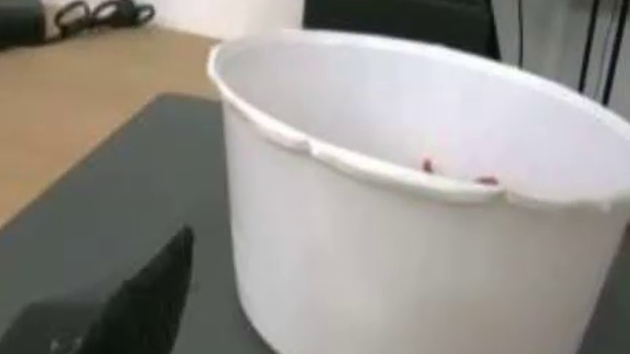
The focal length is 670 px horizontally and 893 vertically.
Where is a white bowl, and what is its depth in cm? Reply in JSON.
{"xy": [433, 294], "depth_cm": 26.3}
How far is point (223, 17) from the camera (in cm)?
83.2
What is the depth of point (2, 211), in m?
0.385
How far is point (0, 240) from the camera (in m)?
0.354
